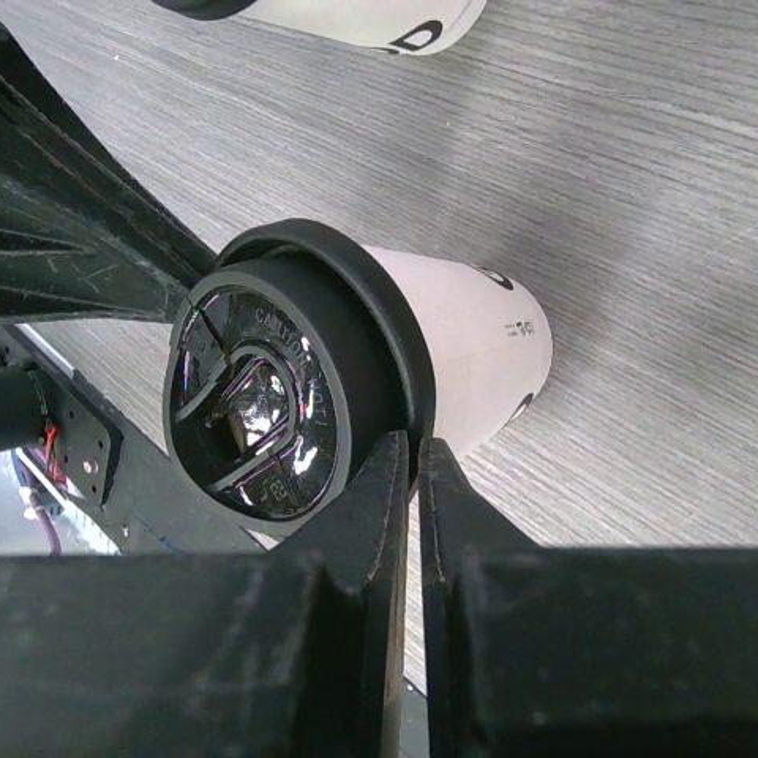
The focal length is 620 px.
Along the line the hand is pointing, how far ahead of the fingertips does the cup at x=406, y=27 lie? About 14.9 centimetres.
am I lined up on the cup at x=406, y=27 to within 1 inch No.
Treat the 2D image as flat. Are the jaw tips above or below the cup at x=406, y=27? Below.
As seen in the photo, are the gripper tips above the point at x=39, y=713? Yes.
